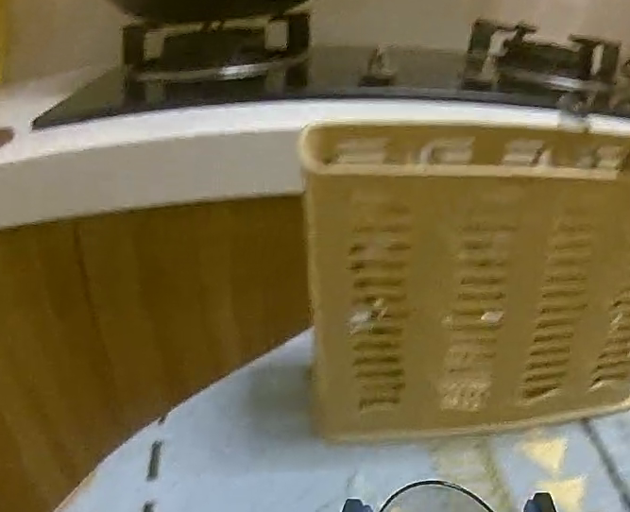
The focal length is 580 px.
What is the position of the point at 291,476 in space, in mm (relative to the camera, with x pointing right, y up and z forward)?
(-14, -106, 269)

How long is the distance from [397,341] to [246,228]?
0.214 m

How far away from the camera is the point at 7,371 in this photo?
47.1cm

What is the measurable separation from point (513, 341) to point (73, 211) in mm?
321

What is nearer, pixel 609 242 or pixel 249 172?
pixel 609 242

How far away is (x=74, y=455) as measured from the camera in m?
0.521

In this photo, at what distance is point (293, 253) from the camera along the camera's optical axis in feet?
1.502

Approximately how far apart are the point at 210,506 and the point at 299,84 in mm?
381

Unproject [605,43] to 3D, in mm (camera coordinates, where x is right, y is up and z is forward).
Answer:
(386, 320, 714)

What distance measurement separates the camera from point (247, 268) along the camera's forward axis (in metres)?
0.461

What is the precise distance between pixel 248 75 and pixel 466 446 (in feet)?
1.475

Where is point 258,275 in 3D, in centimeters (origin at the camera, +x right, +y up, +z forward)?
(-4.5, -1.4, 46.4)

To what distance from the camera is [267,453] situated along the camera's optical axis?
28.3cm

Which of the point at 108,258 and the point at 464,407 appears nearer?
the point at 464,407

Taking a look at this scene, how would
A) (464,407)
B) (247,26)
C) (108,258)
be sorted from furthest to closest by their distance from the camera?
(247,26) → (108,258) → (464,407)

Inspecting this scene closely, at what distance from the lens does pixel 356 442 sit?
0.934 feet

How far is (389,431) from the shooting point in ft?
0.932

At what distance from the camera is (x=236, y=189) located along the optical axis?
41.6 cm

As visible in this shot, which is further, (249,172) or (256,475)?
(249,172)

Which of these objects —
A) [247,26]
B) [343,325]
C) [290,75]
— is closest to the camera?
[343,325]

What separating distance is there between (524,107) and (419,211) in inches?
13.13

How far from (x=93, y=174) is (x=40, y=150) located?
0.051 m

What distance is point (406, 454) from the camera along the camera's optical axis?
0.276 metres
